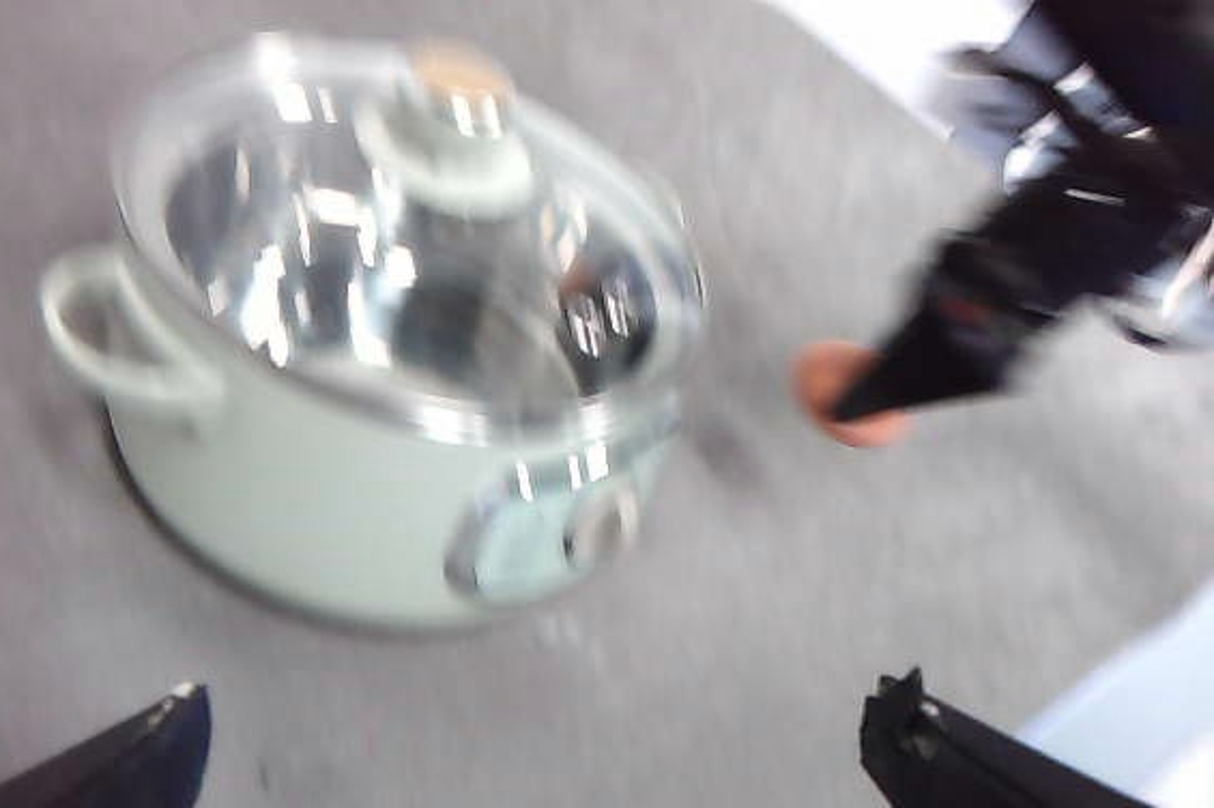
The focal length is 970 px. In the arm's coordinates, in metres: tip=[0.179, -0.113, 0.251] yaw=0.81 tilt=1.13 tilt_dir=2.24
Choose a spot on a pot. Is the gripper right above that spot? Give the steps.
Pot: at (379, 411)
Going straight down, the gripper lands: below the image
Offset right in the image ≈ -0.025 m
Offset up in the image ≈ 0.172 m
Image right, in the arm's axes = (cos(yaw), sin(yaw)) = (cos(0.81), sin(0.81)) = (0.689, 0.724)
Image up, in the arm's axes = (-sin(yaw), cos(yaw)) = (-0.724, 0.689)
Move = offset right · image right + offset up · image up = -0.025 · (0.689, 0.724) + 0.172 · (-0.724, 0.689) = (-0.142, 0.100) m
Target = tip + move = (0.179, -0.113) + (-0.142, 0.100) = (0.037, -0.013) m
Distance to move = √((-0.142)² + 0.100²) = 0.174 m
Lined up (within 0.02 m)? 0.174 ≥ 0.02, so no
